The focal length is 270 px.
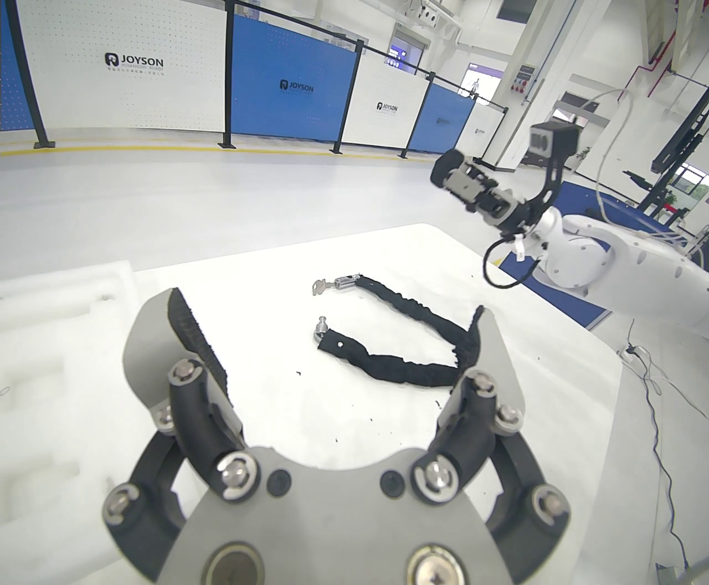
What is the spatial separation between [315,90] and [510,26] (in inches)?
197.68

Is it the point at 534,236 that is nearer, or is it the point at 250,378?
the point at 250,378

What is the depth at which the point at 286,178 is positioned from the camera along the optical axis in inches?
94.74

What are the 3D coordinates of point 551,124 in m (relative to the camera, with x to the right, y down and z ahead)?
(0.259, -0.209, 0.302)

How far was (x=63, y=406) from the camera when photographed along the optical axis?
19.8cm

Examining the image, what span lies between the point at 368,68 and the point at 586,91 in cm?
559.7

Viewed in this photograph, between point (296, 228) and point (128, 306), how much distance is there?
157.6 cm

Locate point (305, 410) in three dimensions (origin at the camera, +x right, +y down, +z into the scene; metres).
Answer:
(-0.038, 0.127, 0.295)

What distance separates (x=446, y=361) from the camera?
1.329 ft

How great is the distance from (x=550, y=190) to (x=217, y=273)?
1.607 feet

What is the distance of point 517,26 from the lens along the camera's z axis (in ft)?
15.01

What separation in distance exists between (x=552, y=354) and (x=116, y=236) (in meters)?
1.77

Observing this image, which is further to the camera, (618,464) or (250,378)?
(618,464)

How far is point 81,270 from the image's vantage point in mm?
290

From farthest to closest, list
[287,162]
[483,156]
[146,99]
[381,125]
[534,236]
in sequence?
[483,156] > [381,125] > [287,162] > [146,99] > [534,236]

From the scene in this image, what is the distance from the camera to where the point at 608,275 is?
0.34 meters

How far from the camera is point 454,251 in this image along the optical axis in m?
0.72

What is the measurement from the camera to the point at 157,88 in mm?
2019

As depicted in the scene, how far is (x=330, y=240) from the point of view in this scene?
0.59 meters

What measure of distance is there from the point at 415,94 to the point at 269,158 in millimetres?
2581

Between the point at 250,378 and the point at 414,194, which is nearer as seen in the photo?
the point at 250,378

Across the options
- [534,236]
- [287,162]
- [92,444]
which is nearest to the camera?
[92,444]

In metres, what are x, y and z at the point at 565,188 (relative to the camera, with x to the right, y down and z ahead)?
(0.844, -0.402, 0.936)
